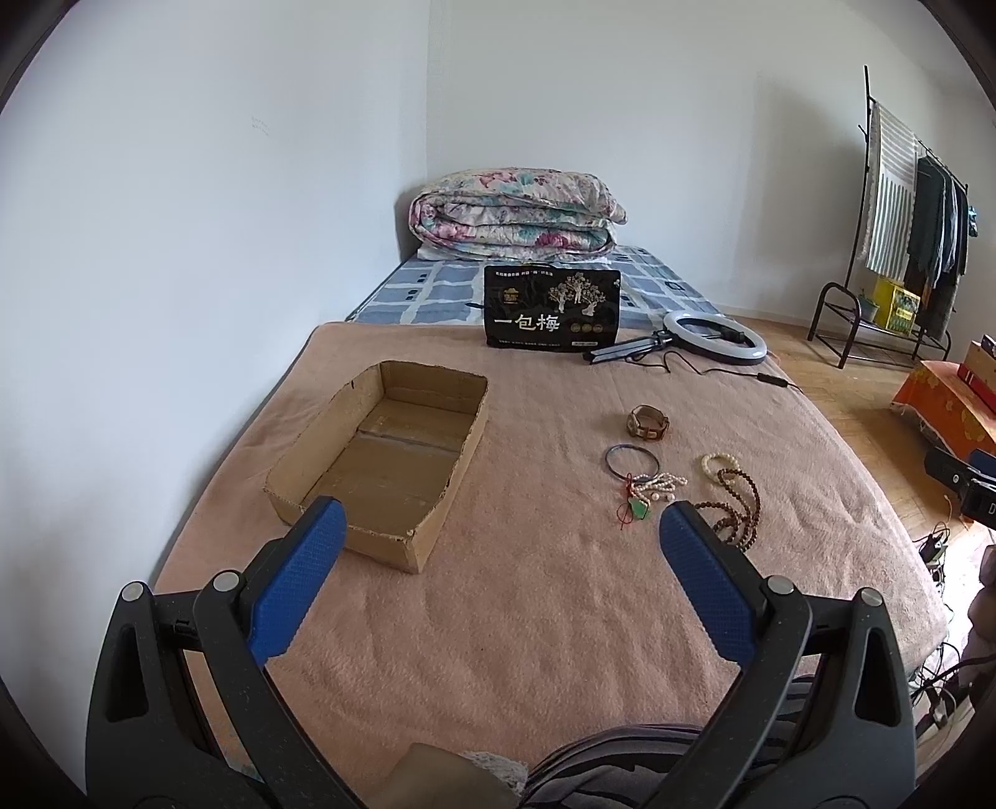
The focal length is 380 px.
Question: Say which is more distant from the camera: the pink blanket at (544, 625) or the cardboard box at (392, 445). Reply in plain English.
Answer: In terms of distance to the camera, between the pink blanket at (544, 625) and the cardboard box at (392, 445) the larger belongs to the cardboard box.

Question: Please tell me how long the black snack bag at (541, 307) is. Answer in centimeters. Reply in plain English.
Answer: The span of the black snack bag at (541, 307) along its longest direction is 23.7 cm.

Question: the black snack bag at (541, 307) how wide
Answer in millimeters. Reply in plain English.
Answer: The physical width of the black snack bag at (541, 307) comes out to 146 mm.

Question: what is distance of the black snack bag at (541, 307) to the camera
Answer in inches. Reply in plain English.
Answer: The black snack bag at (541, 307) sits 25.6 in from the camera.

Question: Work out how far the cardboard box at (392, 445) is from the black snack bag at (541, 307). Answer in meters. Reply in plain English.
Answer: The segment joining the cardboard box at (392, 445) and the black snack bag at (541, 307) has a length of 0.351 m.

